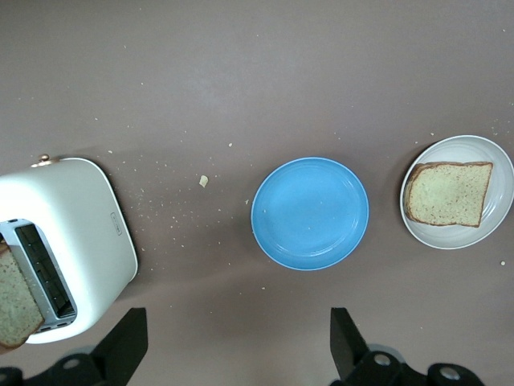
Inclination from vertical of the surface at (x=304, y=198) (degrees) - 89°
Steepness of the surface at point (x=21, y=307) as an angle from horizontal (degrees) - 88°
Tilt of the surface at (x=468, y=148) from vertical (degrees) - 75°
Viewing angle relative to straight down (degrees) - 13°
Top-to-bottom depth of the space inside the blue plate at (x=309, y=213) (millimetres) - 15 mm
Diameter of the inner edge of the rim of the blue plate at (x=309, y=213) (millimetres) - 186 mm
